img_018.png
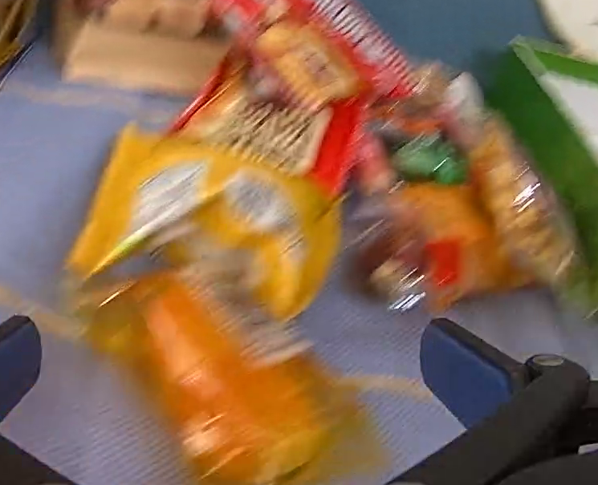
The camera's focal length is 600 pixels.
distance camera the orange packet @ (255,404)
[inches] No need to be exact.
Approximately 7 inches.
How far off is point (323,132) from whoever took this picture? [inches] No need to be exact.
Approximately 11 inches.
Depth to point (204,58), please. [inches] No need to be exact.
Approximately 13 inches.
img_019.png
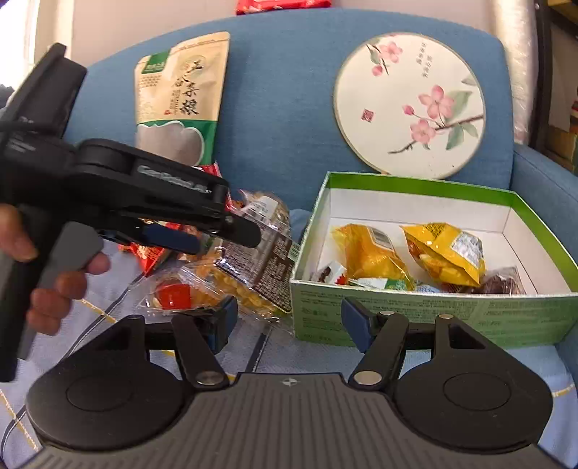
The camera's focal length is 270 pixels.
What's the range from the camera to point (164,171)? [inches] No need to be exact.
Approximately 4 inches.
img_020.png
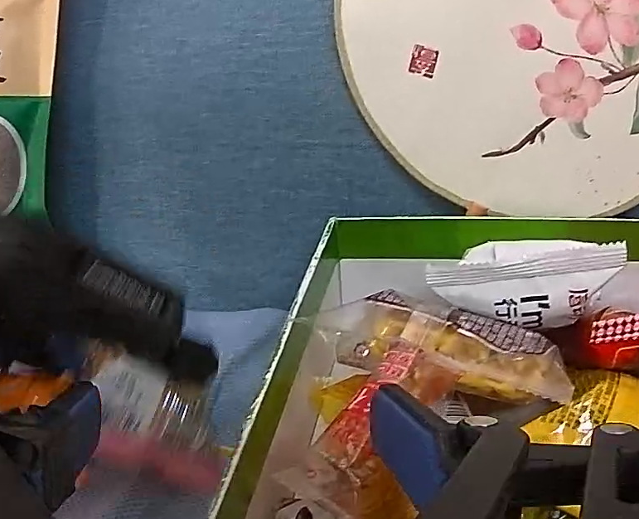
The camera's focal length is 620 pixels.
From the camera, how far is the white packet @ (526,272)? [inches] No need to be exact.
Approximately 9 inches.
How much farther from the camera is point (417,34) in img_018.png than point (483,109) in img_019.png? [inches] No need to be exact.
7 inches.
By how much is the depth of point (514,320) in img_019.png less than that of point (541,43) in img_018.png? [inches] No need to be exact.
11 inches.
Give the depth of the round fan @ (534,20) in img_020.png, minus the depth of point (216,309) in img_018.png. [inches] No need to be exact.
3 inches.
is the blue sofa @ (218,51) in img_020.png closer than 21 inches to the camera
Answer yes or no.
Yes.
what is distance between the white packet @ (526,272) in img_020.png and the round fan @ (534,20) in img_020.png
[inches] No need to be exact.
Approximately 5 inches.
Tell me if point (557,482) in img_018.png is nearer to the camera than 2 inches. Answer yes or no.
No.
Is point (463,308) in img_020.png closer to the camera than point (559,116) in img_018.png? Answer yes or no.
Yes.
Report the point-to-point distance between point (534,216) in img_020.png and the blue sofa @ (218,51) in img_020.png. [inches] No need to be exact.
Approximately 8 inches.
